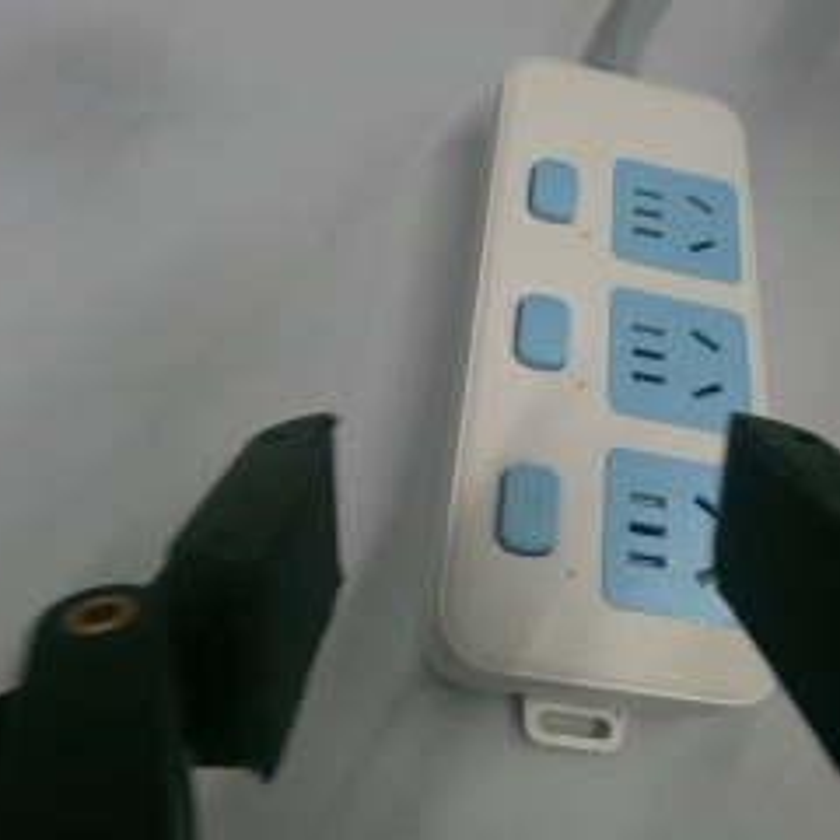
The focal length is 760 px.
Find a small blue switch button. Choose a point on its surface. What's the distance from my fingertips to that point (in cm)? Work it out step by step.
Where the fingertips would meet: pixel (527, 470), depth ≈ 11.4 cm
Small blue switch button: pixel (530, 481), depth ≈ 15.6 cm
Ahead = object depth − fingertip depth = 15.6 − 11.4 = 4.2 cm
Right of the fingertips ≈ 0.4 cm
Down from the fingertips ≈ 0.5 cm
Total distance = √(ahead² + right² + down²) = √(4.2² + 0.4² + 0.5²) = 4.2 cm
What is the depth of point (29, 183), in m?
0.200
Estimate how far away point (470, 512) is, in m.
0.153
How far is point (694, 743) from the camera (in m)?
0.169
